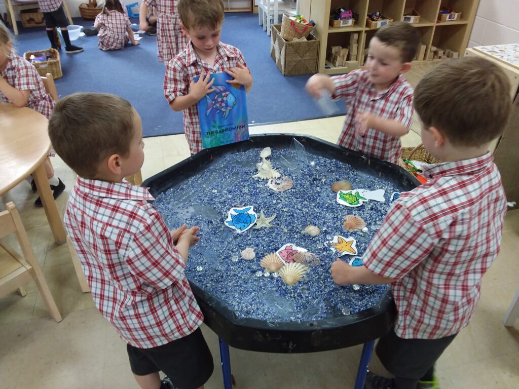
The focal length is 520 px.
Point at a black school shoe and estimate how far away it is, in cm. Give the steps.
Location: (55, 192)
Opposite edges: (36, 205), (64, 184)
Size in pixels = sqrt((64 - 36)^2 + (205 - 184)^2) = 35 px
True size: about 17.6 cm
Depth = focal length * true size / size in pixels = 520 * 17.6 / 35 = 261.5 cm
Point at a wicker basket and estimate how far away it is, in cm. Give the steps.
Location: (46, 64)
Opposite edges: (25, 52), (63, 73)
Size in pixels = sqrt((63 - 25)^2 + (73 - 52)^2) = 43 px
True size: about 30.7 cm
Depth = focal length * true size / size in pixels = 520 * 30.7 / 43 = 371.3 cm
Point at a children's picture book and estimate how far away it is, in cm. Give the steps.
Location: (223, 113)
Opposite edges: (221, 145), (225, 72)
Size in pixels = sqrt((225 - 221)^2 + (145 - 72)^2) = 73 px
True size: about 26.7 cm
Depth = focal length * true size / size in pixels = 520 * 26.7 / 73 = 190.2 cm
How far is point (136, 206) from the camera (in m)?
1.315
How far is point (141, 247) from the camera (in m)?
1.308
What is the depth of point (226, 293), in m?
1.525
